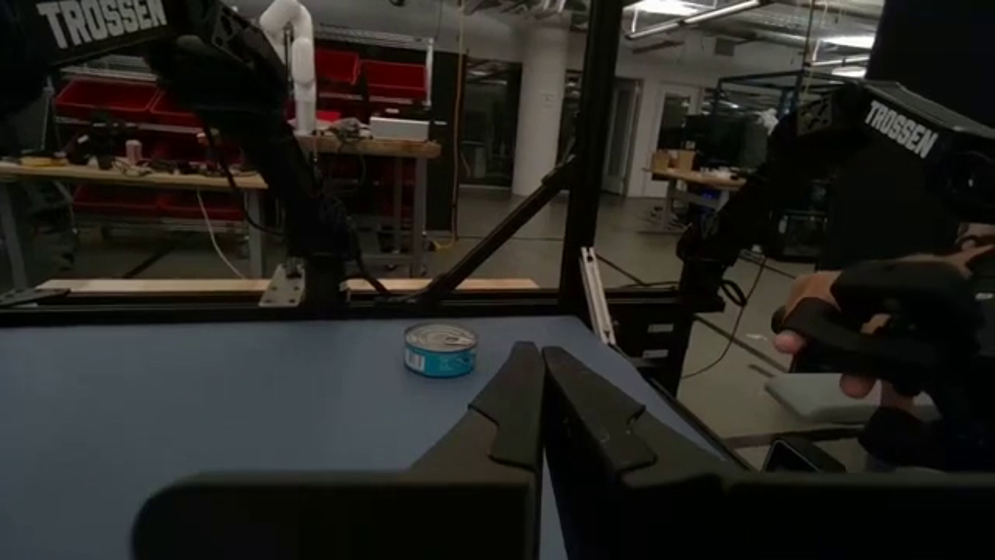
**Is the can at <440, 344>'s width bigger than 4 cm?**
yes

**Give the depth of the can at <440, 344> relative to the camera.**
56.2 cm

